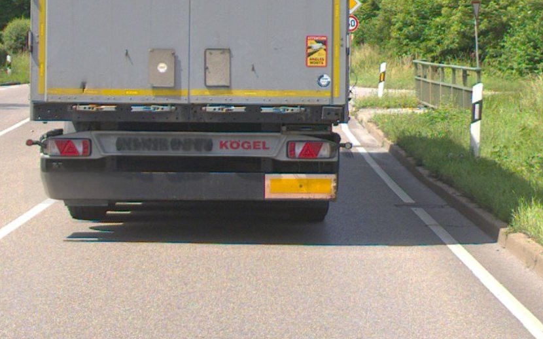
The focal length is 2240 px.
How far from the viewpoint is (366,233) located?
19.1 m

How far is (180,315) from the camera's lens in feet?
43.0

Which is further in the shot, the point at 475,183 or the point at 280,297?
the point at 475,183

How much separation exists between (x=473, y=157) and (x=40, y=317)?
47.5 feet

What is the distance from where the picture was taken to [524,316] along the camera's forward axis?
1322 centimetres

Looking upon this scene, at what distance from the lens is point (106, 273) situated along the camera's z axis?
15493 mm

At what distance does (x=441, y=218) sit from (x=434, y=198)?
3.10 m

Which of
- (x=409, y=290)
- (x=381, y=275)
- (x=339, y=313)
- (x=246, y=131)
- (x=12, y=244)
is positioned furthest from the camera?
(x=246, y=131)

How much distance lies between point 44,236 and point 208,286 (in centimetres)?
383

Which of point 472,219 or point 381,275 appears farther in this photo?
point 472,219

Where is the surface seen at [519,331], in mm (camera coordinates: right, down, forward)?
(1384, 897, 12532)

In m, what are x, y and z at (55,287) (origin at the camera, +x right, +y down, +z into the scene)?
(-1.40, 0.76, 14.60)

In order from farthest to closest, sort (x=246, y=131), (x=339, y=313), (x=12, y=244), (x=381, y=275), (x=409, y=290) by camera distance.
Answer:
(x=246, y=131) → (x=12, y=244) → (x=381, y=275) → (x=409, y=290) → (x=339, y=313)

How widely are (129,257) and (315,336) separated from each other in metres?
4.73

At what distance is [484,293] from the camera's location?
14.6m

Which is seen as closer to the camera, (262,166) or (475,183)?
(262,166)

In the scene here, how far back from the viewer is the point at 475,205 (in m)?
22.6

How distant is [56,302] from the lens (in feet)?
45.2

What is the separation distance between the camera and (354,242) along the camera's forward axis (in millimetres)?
18057

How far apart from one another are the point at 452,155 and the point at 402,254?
11140 millimetres

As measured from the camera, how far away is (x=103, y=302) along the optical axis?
13.8 m

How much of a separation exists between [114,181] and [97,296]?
3.31 m

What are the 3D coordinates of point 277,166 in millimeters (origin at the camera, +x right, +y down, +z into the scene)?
(52, -23, 18332)
